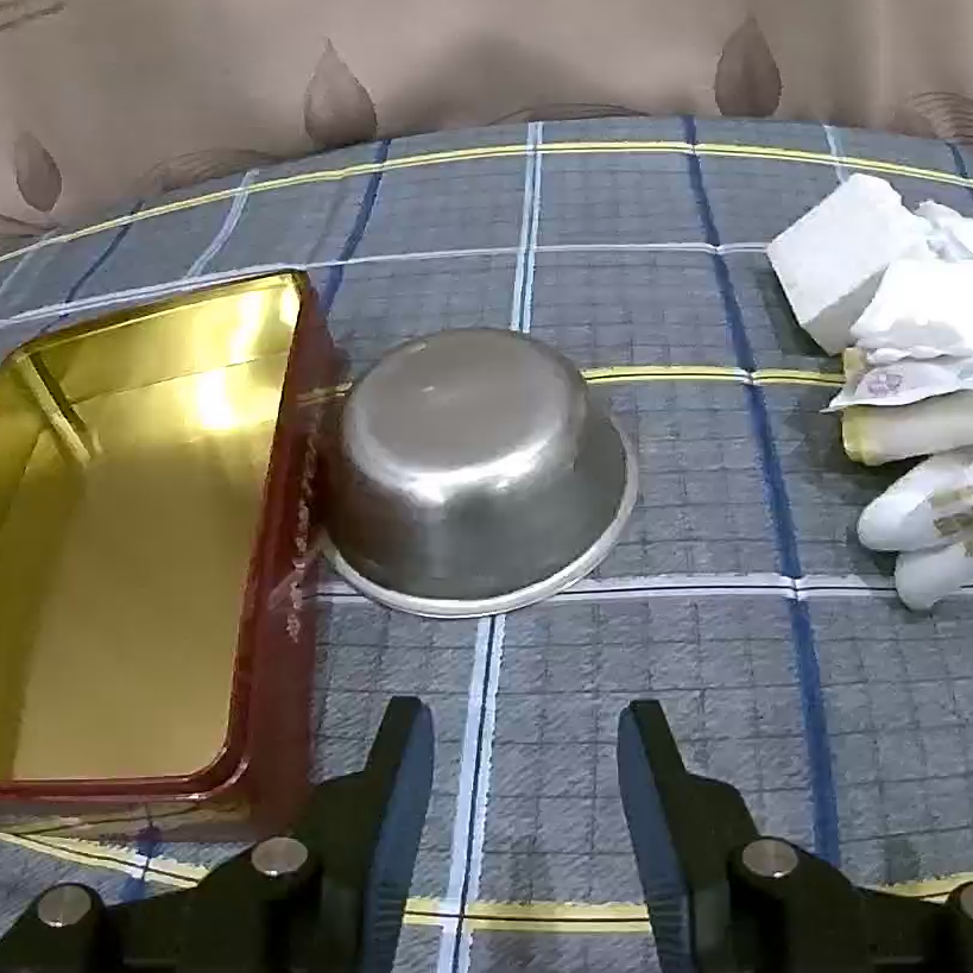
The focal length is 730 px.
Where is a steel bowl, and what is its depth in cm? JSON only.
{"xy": [478, 471], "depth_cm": 23.6}
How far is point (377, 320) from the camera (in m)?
0.358
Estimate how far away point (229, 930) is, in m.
0.063
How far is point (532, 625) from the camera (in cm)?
24.2
